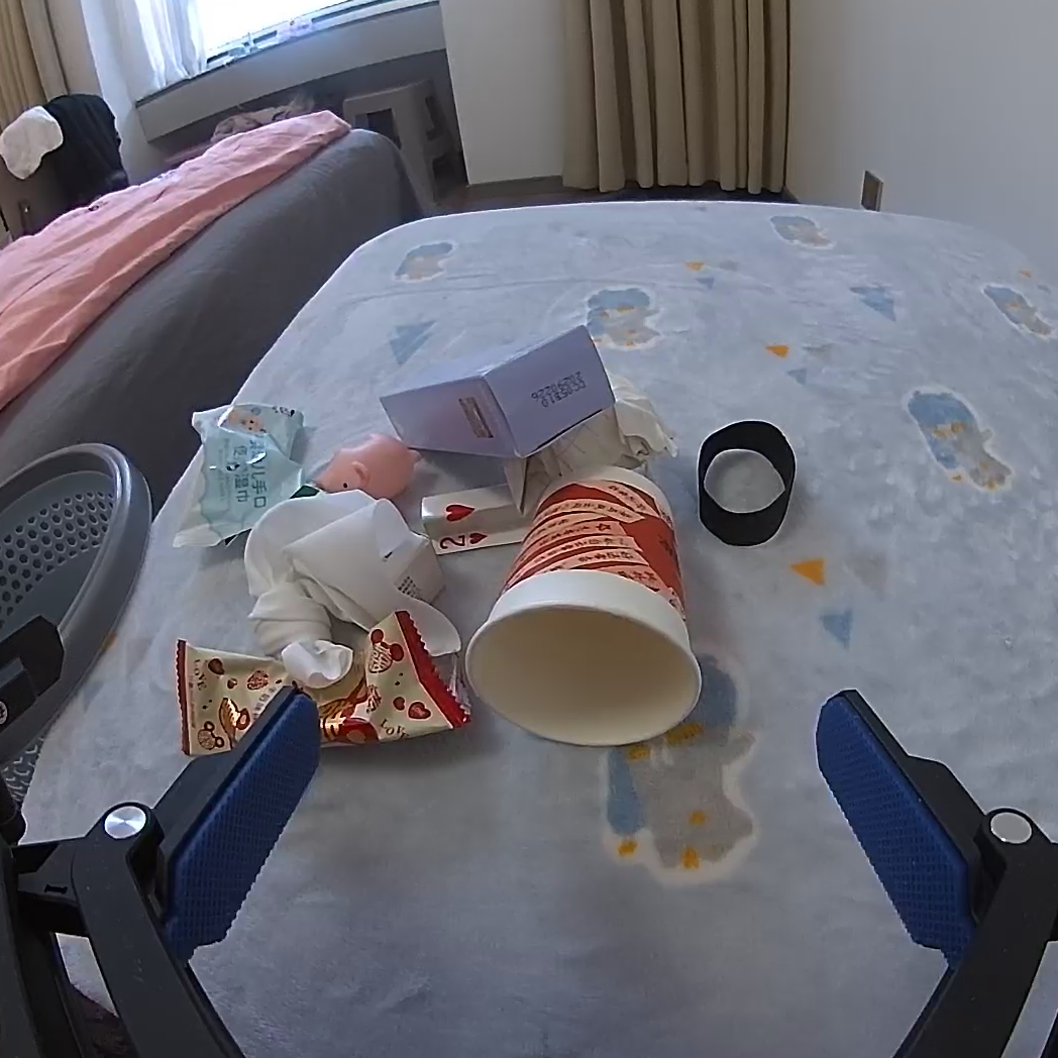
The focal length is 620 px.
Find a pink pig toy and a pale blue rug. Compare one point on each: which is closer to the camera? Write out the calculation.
Pink pig toy: at (368, 465), depth ≈ 27.5 cm
Pale blue rug: at (974, 652), depth ≈ 21.1 cm
Compare the depths: 21.1 < 27.5
Closer: pale blue rug
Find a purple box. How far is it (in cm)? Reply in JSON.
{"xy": [500, 400], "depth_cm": 19.5}
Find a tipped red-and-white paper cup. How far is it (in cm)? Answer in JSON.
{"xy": [601, 612], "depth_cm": 16.4}
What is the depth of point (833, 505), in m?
0.273
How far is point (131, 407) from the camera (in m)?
0.505
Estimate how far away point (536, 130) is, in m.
1.756
